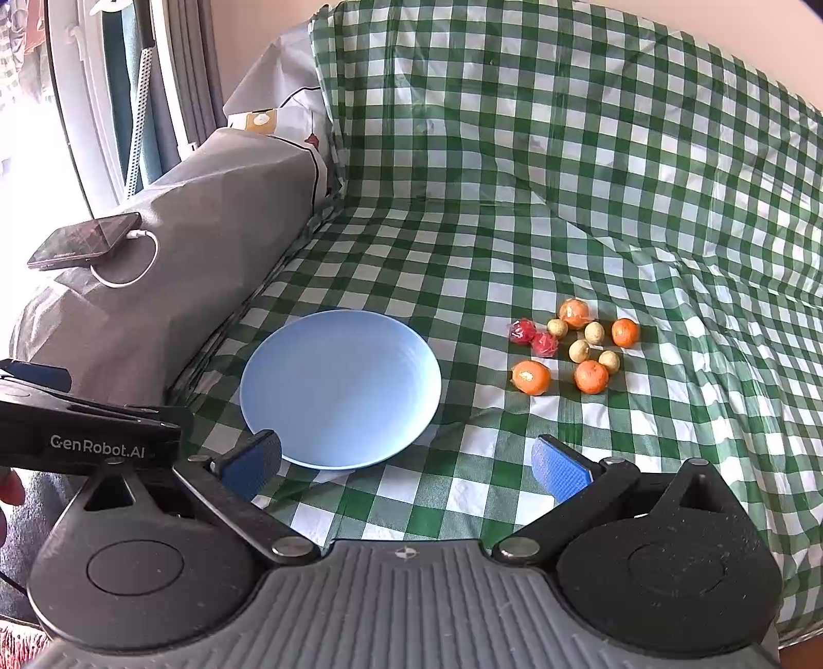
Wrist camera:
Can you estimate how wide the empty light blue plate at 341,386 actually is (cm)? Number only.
19.2
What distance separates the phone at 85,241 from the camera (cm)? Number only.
27.9
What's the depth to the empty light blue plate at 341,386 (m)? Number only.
0.375
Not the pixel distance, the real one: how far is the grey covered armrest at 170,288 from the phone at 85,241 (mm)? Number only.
119
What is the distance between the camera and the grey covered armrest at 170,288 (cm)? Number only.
32.2
